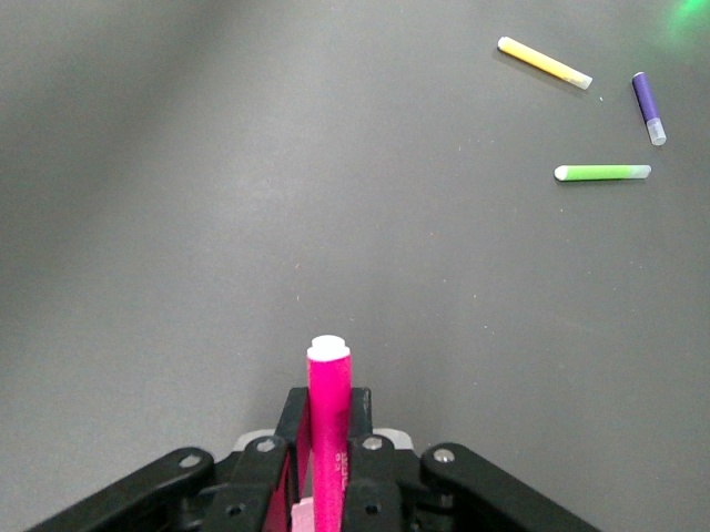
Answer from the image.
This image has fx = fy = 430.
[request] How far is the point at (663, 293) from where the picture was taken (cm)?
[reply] approximately 42.3 centimeters
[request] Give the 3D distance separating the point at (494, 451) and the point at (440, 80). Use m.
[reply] approximately 0.395 meters
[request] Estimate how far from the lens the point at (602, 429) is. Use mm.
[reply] approximately 338 millimeters
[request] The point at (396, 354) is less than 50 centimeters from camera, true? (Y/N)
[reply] Y
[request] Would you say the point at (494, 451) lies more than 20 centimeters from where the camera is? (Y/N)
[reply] Y
